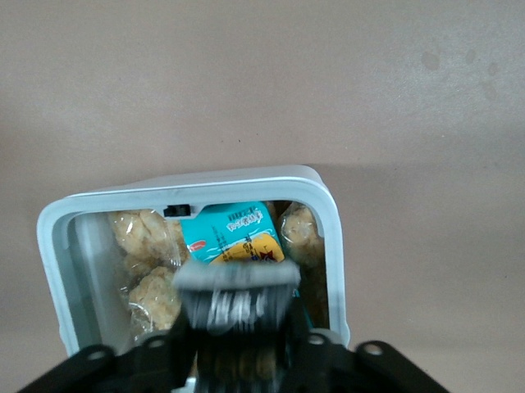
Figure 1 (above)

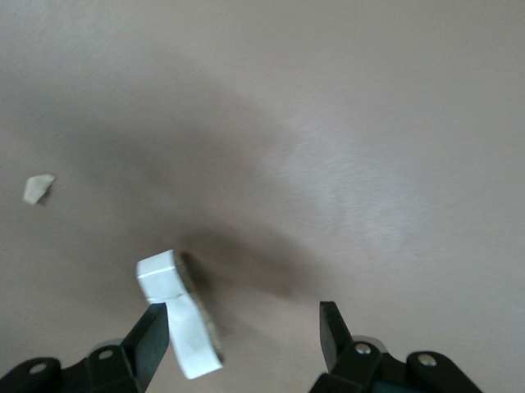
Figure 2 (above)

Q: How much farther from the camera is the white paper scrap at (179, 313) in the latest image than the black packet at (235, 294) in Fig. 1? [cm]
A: 2 cm
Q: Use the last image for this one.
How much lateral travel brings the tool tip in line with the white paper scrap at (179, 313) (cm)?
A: 3 cm left
